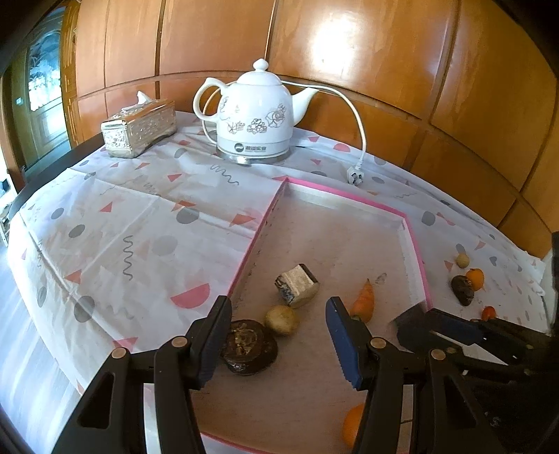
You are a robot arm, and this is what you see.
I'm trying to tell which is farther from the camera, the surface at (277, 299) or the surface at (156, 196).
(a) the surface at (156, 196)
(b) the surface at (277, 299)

a

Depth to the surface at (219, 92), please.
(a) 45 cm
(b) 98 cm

a

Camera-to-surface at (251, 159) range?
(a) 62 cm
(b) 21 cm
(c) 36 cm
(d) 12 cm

c

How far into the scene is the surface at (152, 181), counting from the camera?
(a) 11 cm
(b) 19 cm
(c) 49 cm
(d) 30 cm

d

